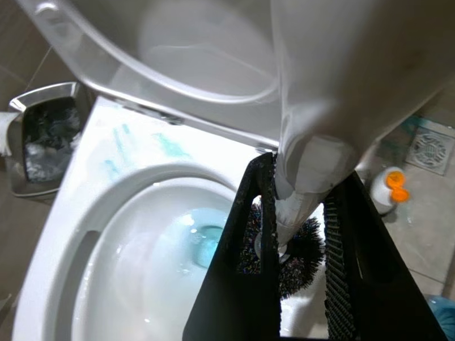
the floor drain distance from lens (centimeters) ... 88.7
the floor drain span across (centimeters) ... 9.0
